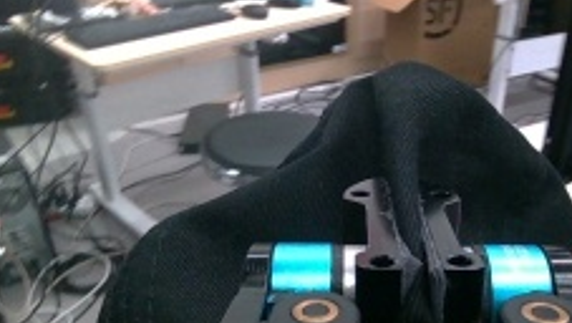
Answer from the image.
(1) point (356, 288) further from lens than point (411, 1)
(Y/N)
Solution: N
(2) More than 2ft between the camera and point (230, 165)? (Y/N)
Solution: Y
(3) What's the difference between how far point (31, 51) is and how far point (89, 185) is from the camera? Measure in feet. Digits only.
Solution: 1.6
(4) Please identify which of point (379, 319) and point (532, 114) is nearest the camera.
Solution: point (379, 319)
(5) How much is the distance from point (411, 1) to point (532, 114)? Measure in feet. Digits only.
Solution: 2.5
